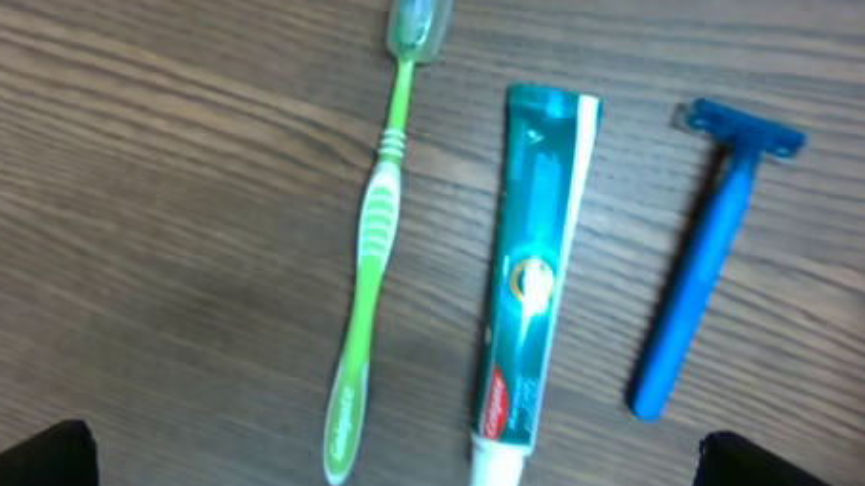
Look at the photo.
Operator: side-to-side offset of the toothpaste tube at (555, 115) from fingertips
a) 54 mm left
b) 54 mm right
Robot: b)
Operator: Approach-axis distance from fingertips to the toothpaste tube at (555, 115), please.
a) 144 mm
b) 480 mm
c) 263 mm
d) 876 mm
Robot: a)
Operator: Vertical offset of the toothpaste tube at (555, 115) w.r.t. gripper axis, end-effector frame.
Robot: 14 mm up
